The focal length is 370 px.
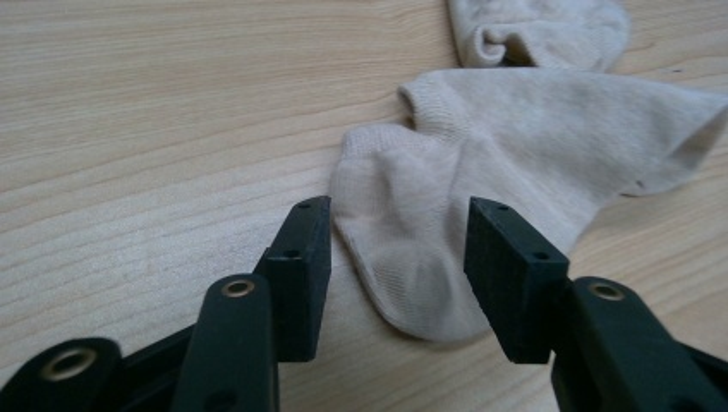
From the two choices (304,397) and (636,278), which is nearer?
(304,397)

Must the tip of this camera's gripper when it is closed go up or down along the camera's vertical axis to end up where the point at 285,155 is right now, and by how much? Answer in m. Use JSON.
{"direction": "up", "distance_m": 0.026}

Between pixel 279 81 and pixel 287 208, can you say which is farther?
pixel 279 81

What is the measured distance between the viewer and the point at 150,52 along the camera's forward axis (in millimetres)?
155

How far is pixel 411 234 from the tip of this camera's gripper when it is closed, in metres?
0.011

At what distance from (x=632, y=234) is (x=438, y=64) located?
0.354ft

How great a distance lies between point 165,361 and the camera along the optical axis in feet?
0.208

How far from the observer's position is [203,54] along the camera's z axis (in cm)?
15.8

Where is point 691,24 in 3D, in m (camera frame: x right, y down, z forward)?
(0.193, -0.107, 0.219)

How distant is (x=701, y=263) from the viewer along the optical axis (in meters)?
0.138

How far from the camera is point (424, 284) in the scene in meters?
0.114

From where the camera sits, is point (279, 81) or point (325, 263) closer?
point (325, 263)

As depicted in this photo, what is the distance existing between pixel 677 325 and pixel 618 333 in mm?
99

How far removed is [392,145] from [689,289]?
11.9 cm

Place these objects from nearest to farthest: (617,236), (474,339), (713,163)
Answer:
(474,339) → (617,236) → (713,163)

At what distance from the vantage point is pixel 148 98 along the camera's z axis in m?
0.143

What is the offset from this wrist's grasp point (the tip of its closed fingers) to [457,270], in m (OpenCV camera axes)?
(0.020, 0.013, 0.005)

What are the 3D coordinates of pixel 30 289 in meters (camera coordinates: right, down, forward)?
(-0.095, 0.024, 0.106)

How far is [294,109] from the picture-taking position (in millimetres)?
150

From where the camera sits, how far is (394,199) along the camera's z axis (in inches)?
4.95

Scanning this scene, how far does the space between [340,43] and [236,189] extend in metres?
0.089

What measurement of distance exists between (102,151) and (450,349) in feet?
0.442

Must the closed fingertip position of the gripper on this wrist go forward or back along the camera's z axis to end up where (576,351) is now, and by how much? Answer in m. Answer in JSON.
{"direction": "back", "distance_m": 0.050}

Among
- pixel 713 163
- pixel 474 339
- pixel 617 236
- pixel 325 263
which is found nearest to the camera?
pixel 325 263

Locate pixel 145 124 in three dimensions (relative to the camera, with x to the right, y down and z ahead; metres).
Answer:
(-0.081, -0.030, 0.137)

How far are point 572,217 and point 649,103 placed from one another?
4.9cm

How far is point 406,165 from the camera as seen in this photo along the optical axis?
12.7 centimetres
